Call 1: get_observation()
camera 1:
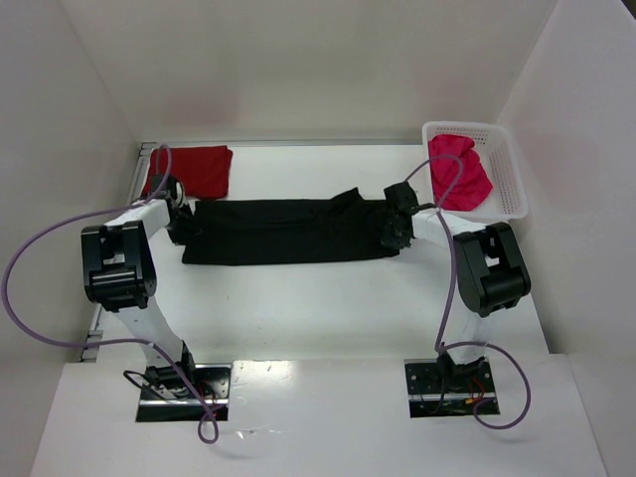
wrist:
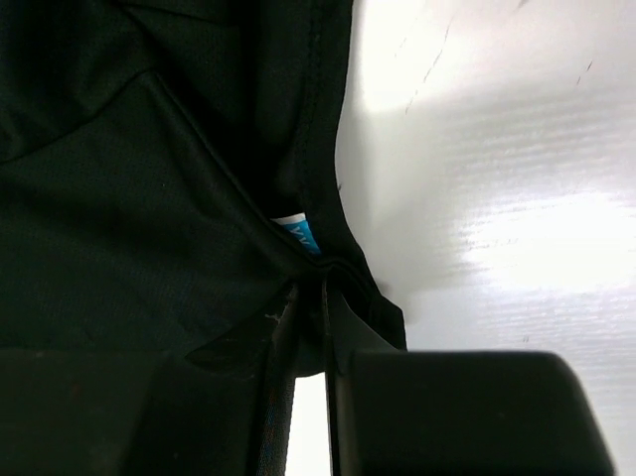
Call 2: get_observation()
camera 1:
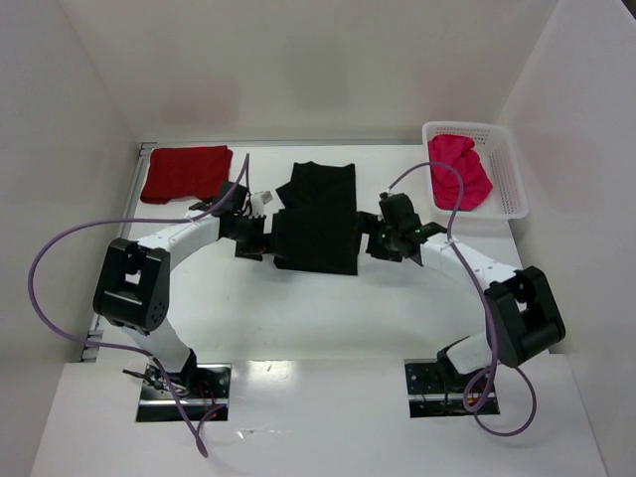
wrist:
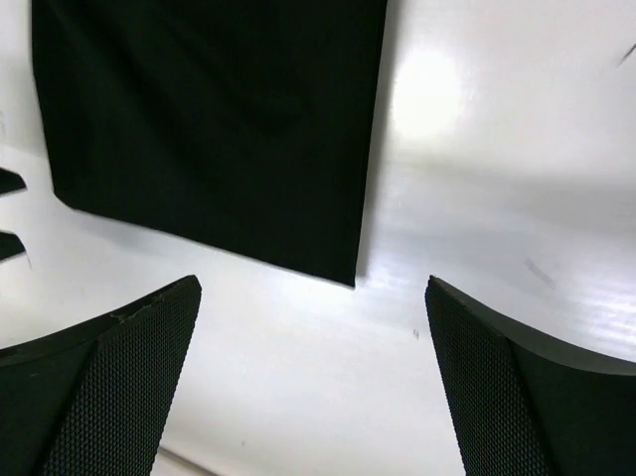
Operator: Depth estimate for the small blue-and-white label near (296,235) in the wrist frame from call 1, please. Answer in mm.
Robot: 143
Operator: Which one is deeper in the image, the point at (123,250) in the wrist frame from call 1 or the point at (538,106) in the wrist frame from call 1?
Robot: point at (123,250) in the wrist frame from call 1
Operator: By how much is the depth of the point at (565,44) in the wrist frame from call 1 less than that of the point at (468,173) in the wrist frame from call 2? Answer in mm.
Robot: 70
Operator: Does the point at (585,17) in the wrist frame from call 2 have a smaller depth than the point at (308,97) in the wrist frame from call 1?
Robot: nope
